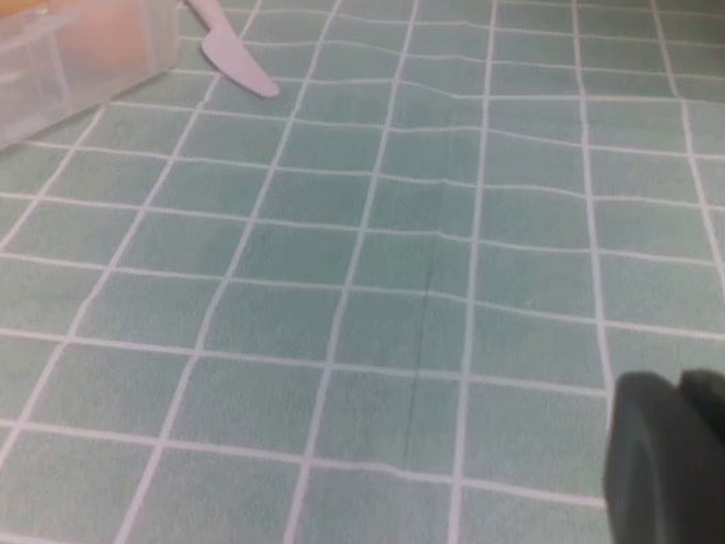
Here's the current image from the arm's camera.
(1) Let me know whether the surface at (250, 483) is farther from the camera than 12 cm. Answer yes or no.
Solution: yes
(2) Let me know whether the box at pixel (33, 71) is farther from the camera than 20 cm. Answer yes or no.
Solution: yes
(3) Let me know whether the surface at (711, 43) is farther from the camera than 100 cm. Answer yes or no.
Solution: no
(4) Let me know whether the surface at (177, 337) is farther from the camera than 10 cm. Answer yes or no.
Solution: yes
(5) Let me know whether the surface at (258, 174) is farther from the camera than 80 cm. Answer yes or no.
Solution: no
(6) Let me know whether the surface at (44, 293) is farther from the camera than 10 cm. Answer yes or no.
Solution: yes
